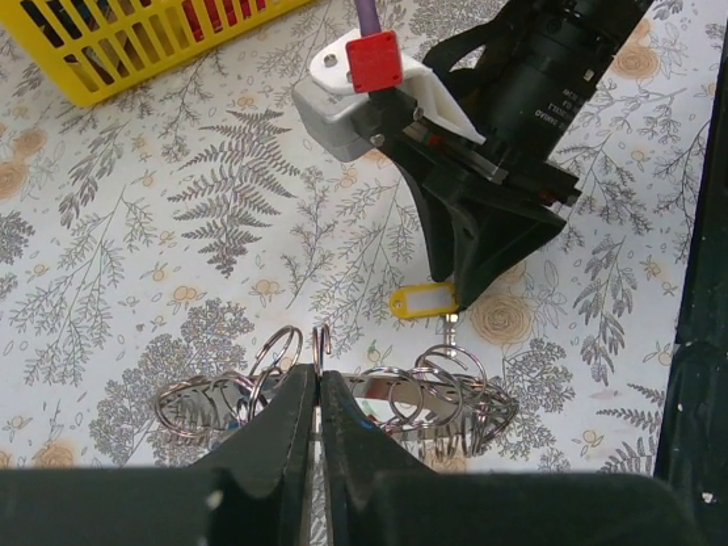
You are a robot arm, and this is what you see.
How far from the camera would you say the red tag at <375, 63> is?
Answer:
19.5 cm
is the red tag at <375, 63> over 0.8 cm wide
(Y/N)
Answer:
Y
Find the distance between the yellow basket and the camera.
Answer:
39.5 cm
